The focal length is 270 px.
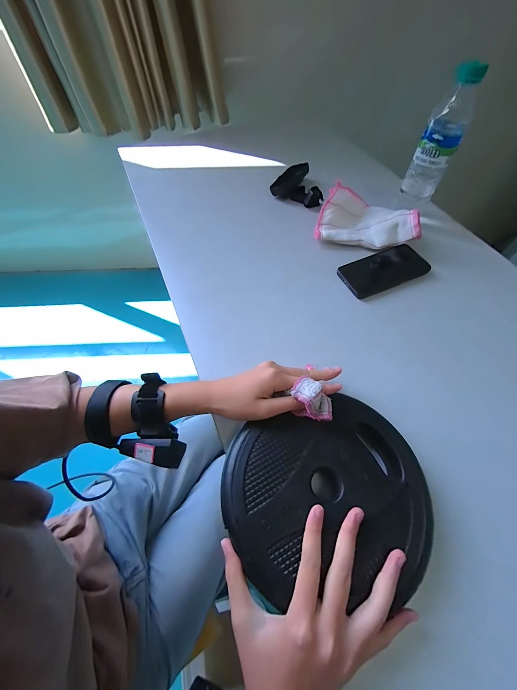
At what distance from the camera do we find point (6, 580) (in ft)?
0.66

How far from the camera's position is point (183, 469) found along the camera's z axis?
0.55m

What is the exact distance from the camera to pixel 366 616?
0.688 feet

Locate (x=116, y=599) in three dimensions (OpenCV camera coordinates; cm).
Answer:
(-18.6, 33.1, 35.2)

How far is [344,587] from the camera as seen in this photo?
21.4cm

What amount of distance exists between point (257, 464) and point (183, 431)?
374 mm

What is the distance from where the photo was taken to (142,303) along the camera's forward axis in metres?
1.41

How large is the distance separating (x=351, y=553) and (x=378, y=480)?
0.232 ft

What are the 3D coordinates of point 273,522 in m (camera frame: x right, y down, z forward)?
(0.014, 0.164, 0.249)

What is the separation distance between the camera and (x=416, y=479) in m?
0.28

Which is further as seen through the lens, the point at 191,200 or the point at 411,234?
the point at 191,200

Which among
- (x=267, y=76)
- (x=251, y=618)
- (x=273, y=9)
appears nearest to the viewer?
(x=251, y=618)

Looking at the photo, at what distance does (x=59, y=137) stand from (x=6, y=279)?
781 millimetres

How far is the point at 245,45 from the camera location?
100.3cm

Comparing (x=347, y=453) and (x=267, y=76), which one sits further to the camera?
(x=267, y=76)

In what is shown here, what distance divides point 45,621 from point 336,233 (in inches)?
23.93

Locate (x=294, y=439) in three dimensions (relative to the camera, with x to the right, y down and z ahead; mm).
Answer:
(39, 102, 293)

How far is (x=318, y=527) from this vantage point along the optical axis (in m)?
0.24

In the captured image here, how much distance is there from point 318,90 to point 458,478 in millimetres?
1500

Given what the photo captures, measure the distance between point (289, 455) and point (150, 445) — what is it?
0.498 feet

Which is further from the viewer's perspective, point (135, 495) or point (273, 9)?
point (273, 9)

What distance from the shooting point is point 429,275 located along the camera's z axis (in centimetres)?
46.8

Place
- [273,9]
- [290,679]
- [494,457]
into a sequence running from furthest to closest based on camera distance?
[273,9] → [494,457] → [290,679]
